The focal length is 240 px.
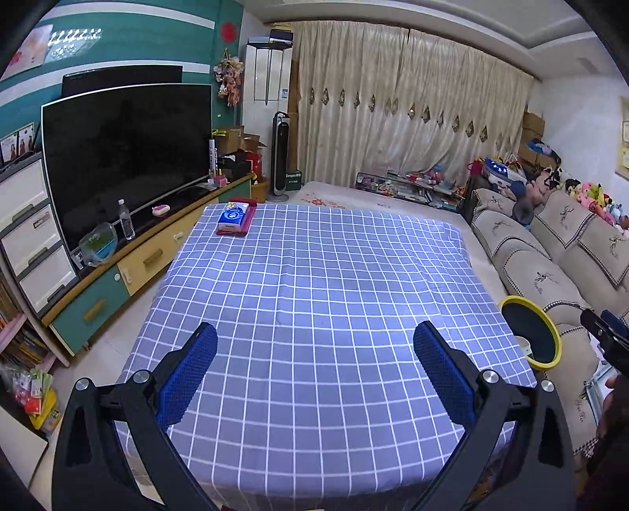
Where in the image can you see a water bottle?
(125,219)

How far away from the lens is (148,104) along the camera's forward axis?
1.074 metres

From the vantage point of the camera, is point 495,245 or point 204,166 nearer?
point 495,245

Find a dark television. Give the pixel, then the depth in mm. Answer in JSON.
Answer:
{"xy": [125, 157], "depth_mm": 1087}

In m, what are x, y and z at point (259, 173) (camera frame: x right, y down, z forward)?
(-0.557, -0.905, 2.408)

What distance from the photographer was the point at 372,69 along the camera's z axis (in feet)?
6.912

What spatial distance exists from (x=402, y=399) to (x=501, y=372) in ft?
0.600

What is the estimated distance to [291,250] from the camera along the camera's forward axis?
18.58 inches

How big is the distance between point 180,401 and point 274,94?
2.798m

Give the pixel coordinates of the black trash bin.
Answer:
(544, 346)

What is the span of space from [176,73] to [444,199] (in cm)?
290.6

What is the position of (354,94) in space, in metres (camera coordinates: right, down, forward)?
(0.493, -1.933, 2.336)

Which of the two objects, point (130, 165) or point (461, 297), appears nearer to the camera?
point (461, 297)

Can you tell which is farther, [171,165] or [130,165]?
[171,165]

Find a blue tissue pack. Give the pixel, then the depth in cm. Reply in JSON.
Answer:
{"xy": [232, 218], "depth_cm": 50.2}

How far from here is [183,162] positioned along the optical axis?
1607 millimetres

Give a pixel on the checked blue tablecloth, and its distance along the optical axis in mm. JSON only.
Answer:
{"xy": [314, 298], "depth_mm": 369}

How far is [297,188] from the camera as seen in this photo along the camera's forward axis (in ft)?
9.003

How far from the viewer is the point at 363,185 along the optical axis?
2646mm

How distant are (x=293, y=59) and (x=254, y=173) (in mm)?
1566

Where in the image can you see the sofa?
[550, 251]

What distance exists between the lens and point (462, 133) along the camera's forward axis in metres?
2.197

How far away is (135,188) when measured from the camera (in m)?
1.241
